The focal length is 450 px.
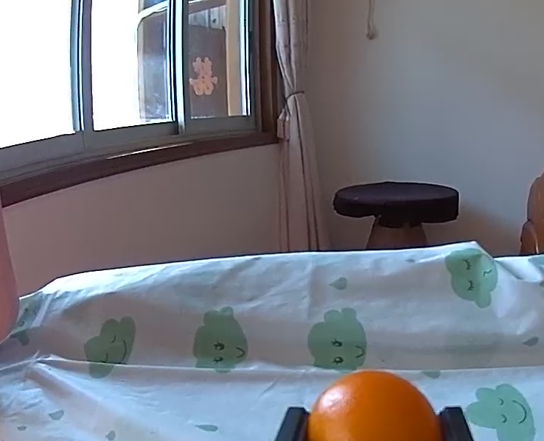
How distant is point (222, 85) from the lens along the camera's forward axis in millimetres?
2178

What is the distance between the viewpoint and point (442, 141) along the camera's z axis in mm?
2291

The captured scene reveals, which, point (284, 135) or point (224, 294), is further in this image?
point (284, 135)

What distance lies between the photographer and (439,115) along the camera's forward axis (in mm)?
2273

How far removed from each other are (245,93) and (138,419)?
214.6 cm

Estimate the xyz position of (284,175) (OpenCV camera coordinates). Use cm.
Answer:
(6.3, -23.7, 237.9)

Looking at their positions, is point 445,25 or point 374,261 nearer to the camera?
point 374,261

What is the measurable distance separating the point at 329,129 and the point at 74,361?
233.7cm

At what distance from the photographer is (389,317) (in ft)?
1.064

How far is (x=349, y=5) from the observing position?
2369mm

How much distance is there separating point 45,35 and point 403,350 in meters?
1.427

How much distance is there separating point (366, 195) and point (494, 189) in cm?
75.4

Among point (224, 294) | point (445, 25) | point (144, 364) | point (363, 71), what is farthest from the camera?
point (363, 71)

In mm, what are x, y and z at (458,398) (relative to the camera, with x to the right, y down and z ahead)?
(120, 115, 257)

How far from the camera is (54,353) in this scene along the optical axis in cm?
35.4

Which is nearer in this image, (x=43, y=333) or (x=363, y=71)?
(x=43, y=333)

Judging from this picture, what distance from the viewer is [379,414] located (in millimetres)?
94

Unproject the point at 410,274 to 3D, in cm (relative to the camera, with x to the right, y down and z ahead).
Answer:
(11.1, 4.2, 34.7)

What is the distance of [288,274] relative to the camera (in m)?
0.369

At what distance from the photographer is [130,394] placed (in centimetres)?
29.6

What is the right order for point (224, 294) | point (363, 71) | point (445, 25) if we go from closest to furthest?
1. point (224, 294)
2. point (445, 25)
3. point (363, 71)

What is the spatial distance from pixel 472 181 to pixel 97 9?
6.499ft

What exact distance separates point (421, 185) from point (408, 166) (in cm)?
26.9
